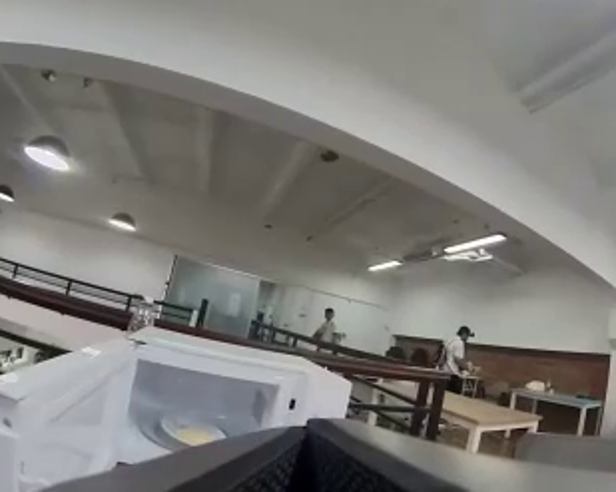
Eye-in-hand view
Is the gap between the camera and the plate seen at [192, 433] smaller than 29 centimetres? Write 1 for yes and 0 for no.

0

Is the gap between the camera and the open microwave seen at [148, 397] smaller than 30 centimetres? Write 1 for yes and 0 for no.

0

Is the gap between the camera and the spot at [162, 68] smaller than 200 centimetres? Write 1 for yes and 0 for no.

1

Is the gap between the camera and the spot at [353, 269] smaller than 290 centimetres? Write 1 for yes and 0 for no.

0

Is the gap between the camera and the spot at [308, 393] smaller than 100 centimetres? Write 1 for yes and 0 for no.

1

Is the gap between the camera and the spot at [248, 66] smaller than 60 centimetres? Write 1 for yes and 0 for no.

0

